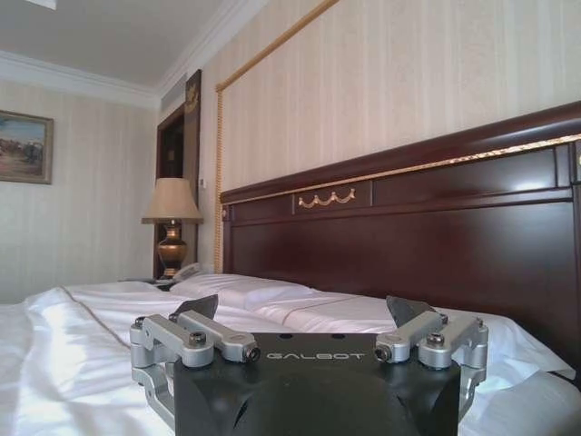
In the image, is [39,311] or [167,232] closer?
[39,311]

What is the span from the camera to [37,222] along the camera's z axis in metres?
3.123

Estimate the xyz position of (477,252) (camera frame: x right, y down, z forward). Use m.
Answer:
(0.540, 0.087, 0.998)

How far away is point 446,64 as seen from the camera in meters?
1.137

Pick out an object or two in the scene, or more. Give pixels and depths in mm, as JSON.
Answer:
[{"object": "pillows", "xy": [235, 289], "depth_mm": 1469}]

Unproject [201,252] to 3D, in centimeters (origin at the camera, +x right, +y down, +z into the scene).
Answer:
(-63.6, 23.2, 268.0)

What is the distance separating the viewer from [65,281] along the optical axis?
3225 millimetres

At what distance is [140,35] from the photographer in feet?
9.103

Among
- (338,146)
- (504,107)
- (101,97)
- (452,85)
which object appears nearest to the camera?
(504,107)

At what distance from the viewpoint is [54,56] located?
3.071 m

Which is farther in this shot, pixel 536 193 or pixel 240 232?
pixel 240 232

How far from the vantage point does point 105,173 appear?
346.8cm

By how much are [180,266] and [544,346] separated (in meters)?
2.217

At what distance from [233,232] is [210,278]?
16.39 inches

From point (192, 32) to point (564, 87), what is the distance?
2.597m

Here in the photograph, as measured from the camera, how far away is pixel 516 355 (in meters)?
0.771

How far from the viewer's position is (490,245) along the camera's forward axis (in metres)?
0.971

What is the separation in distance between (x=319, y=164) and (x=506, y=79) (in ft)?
2.622
